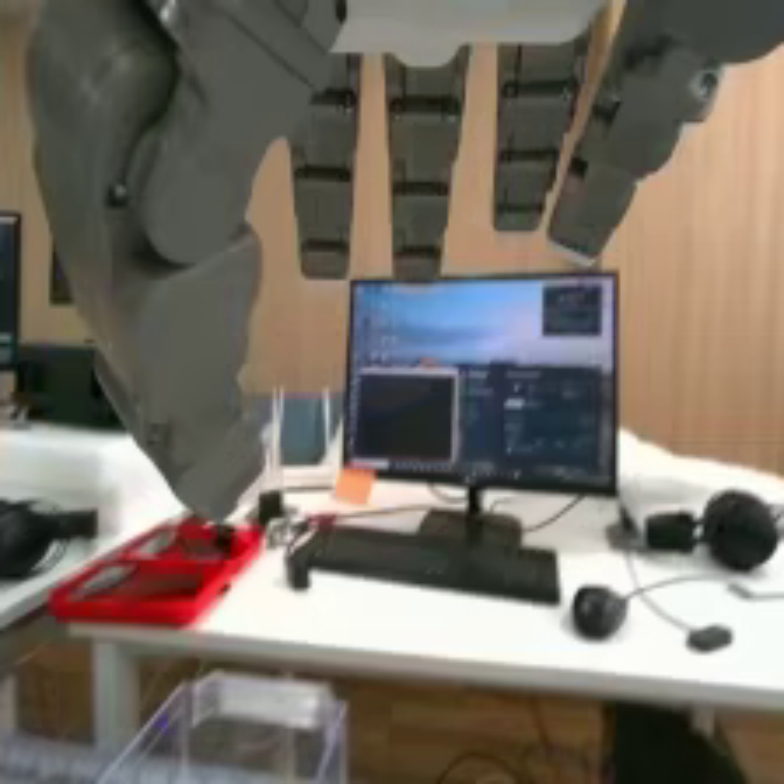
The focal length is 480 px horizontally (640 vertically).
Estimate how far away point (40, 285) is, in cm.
266.8
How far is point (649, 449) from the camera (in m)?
0.97
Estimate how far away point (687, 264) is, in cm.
227.2
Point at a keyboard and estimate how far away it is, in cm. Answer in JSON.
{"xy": [428, 561], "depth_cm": 80.8}
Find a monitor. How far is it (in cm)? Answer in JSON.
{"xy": [484, 383], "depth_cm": 96.4}
